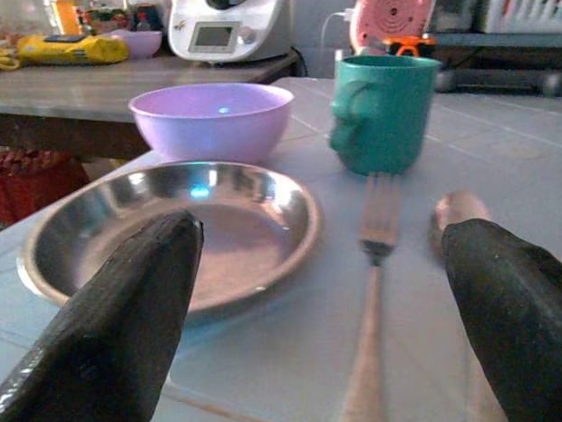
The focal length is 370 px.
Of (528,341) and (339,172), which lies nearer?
(528,341)

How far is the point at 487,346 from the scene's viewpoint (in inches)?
3.14

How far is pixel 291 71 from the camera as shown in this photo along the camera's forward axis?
104.1 cm

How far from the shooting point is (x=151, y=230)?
0.08 m

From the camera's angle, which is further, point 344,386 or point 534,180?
point 534,180

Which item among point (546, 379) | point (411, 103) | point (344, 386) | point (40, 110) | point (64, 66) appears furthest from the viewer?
point (64, 66)

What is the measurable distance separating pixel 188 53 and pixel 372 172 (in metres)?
0.72

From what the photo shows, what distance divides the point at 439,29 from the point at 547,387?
78.0cm

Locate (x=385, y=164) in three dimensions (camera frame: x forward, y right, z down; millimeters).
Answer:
(318, 91, -40)

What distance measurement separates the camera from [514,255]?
0.241 feet

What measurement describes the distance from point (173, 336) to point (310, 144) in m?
0.34

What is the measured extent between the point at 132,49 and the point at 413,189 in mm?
983

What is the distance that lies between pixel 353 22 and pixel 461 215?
1.822 feet

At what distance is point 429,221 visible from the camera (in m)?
0.26

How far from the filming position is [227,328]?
0.18 metres

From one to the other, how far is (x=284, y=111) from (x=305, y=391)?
222mm

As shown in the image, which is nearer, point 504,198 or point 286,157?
point 504,198

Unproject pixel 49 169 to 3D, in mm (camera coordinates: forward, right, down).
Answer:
(1012, -639, -115)

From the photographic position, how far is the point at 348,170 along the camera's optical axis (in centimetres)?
34.1

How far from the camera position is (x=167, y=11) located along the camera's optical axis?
1096 millimetres

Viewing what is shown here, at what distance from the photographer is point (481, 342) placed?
0.08 m

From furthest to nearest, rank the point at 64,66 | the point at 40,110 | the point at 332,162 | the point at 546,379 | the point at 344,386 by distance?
the point at 64,66 → the point at 40,110 → the point at 332,162 → the point at 344,386 → the point at 546,379

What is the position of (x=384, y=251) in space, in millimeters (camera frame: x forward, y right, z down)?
(231, 65, 25)
